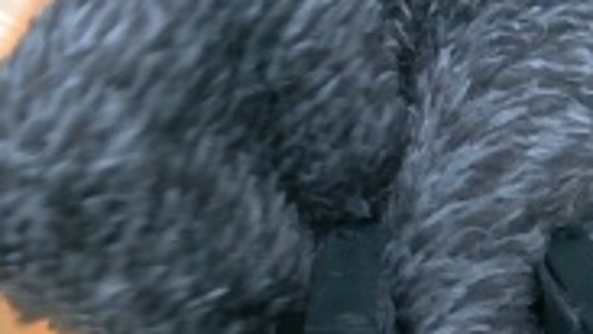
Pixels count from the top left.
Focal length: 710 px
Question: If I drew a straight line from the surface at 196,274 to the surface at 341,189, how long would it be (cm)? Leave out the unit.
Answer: 2.8

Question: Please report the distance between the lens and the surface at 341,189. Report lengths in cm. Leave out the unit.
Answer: 11.6

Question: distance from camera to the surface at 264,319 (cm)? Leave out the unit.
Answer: 10.6

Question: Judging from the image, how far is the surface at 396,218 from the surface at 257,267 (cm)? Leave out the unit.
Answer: 2.3

